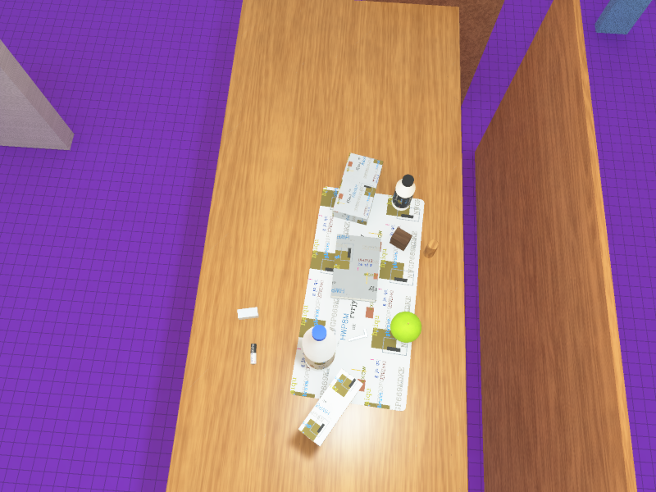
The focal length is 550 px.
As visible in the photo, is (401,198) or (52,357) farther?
(52,357)

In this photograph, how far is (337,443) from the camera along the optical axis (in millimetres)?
1312

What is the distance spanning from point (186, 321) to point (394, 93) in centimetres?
130.2

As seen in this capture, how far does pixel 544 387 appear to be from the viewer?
5.272 feet

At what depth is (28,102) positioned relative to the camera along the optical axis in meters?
2.244

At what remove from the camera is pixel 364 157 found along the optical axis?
1.532 meters

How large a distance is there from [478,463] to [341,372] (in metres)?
1.275

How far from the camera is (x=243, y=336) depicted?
1398 millimetres

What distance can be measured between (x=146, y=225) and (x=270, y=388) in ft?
4.543

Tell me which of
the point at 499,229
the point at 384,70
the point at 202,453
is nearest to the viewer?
the point at 202,453

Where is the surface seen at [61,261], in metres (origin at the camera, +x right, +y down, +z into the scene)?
(-1.173, 0.070, 2.414)

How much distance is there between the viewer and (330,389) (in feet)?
3.775

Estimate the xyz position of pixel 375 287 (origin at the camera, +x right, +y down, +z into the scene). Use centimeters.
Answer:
(12.4, 10.7, 142.0)

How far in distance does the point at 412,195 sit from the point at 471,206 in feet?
3.842

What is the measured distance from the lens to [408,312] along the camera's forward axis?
4.471ft

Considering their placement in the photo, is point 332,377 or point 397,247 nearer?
point 332,377

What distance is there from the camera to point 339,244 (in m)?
1.460
